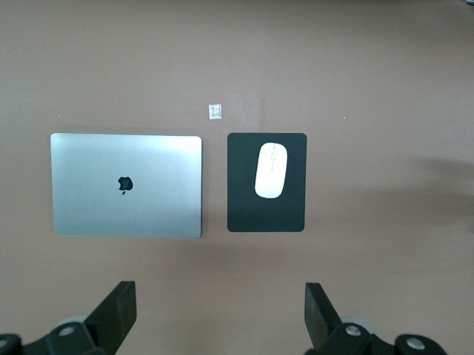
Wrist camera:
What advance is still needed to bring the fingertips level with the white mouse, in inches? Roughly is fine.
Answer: 17 inches.
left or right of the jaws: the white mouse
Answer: Right.
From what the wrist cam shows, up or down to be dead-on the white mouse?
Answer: Up.
